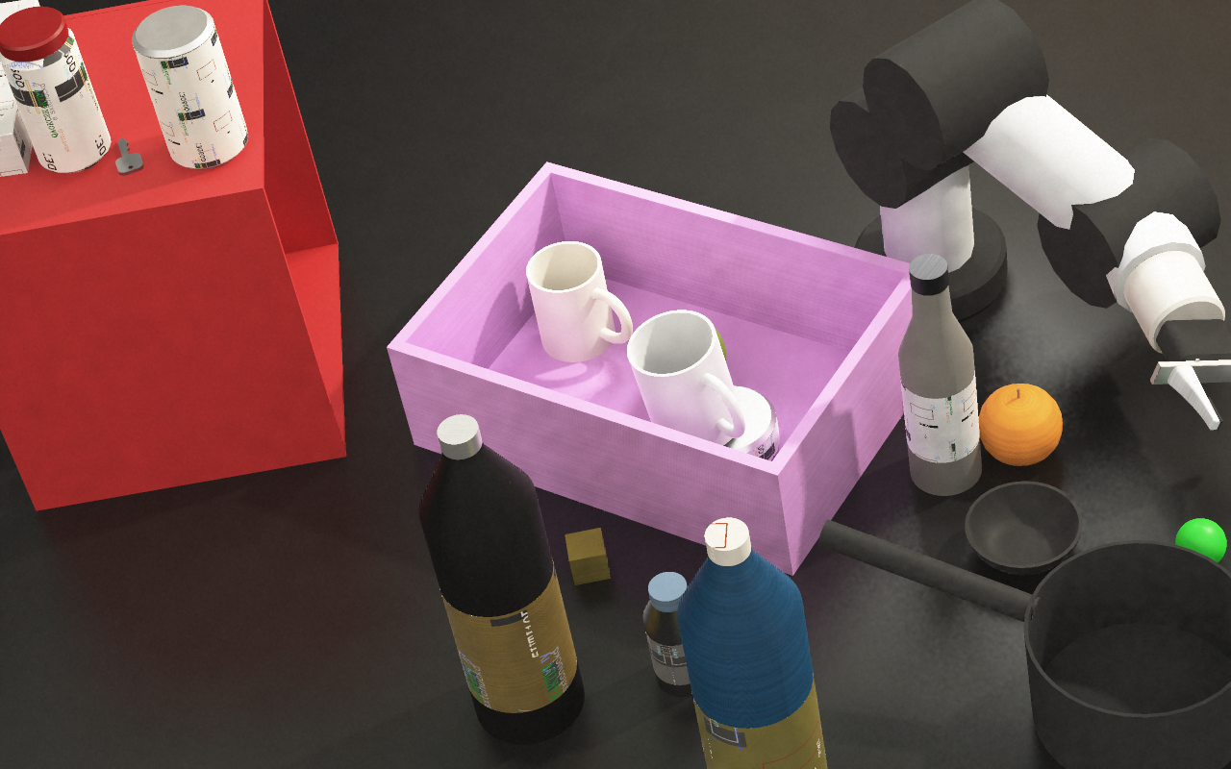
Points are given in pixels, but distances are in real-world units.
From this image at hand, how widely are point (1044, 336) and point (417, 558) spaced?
580 millimetres

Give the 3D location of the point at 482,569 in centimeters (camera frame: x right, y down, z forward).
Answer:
(-9.7, 13.5, 196.3)

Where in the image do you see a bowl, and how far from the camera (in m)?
(1023,527), 2.187 m

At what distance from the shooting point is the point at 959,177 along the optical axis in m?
2.308

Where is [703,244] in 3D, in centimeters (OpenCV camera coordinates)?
(7.8, -12.4, 237.0)

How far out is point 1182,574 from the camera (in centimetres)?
204.5

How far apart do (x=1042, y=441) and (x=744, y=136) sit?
54.0 cm

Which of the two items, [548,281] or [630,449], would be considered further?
[548,281]

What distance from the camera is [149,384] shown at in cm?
228.4

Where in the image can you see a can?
(190, 86)

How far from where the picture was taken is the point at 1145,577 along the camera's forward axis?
206.2 cm

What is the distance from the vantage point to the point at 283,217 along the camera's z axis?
2.538 meters

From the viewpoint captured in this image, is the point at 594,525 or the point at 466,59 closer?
the point at 594,525

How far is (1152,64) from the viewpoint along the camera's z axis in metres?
2.588

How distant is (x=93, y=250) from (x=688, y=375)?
0.493m

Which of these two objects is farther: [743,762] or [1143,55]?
[1143,55]

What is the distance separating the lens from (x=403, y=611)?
2.226 metres

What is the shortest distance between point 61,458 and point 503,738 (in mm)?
501

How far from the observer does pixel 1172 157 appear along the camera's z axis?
88.36 inches
